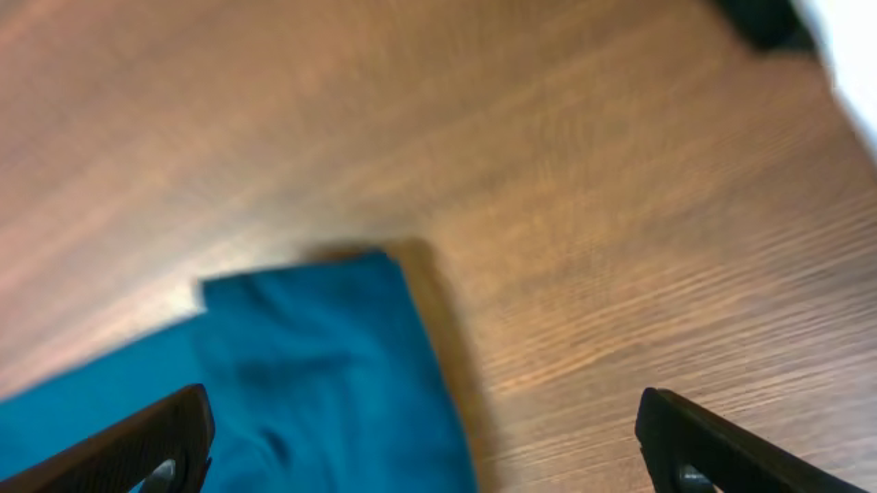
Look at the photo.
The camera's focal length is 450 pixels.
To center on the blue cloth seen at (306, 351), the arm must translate left.
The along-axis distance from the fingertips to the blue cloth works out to 13.2 centimetres.
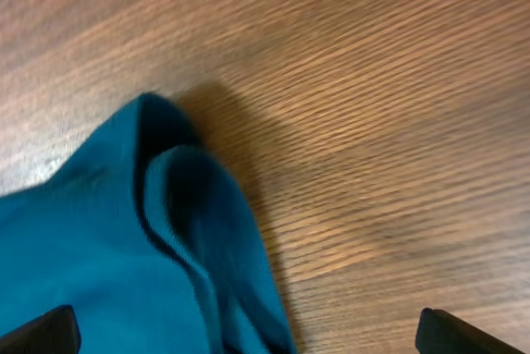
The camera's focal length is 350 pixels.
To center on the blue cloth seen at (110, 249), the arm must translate left.
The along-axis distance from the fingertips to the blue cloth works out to 6.9 centimetres.
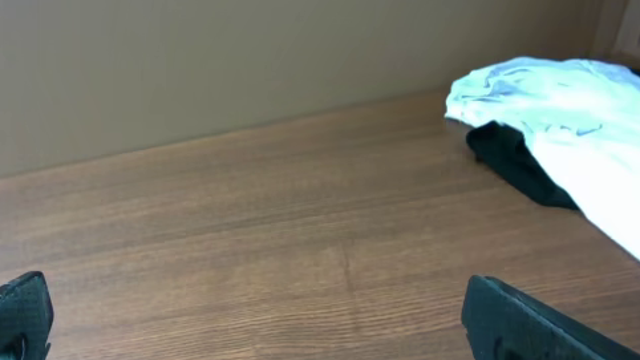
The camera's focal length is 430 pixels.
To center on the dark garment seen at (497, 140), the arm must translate right.
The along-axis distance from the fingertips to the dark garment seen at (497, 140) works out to 33.2 centimetres.
